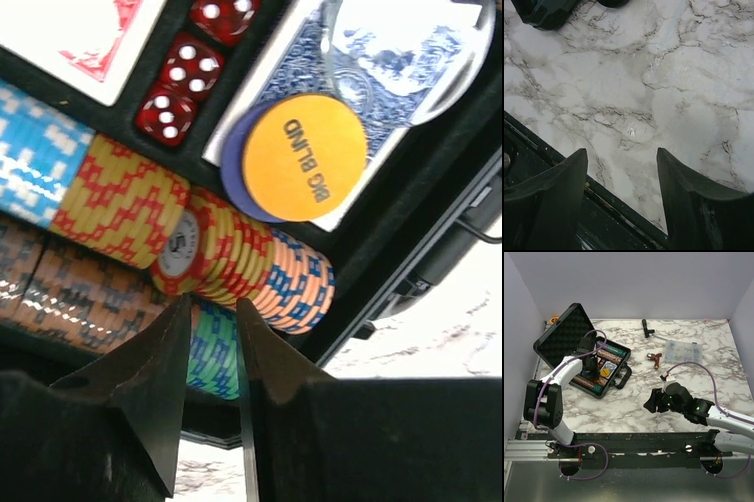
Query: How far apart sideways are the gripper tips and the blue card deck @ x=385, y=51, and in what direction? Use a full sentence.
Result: Measured left/right from the fingertips, the blue card deck @ x=385, y=51 sits 6.0 cm to the right.
